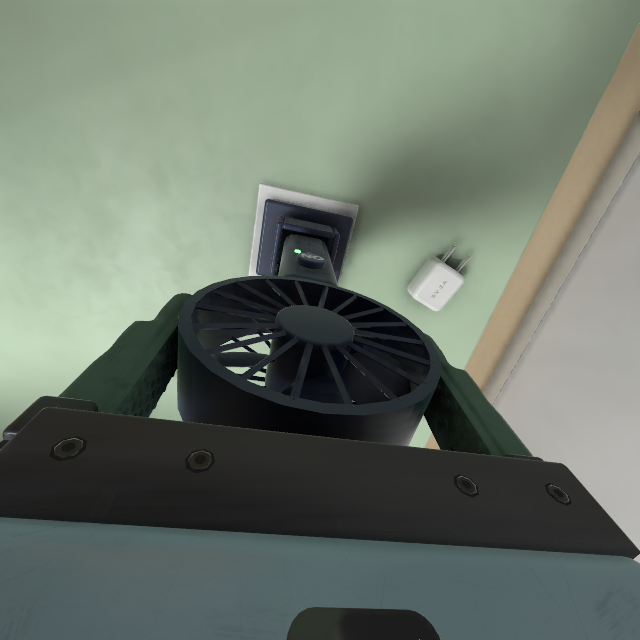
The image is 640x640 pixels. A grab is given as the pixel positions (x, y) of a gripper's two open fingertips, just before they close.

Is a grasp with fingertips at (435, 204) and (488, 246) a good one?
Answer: No

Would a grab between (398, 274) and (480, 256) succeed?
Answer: Yes

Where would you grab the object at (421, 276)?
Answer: [[396, 285], [473, 266]]

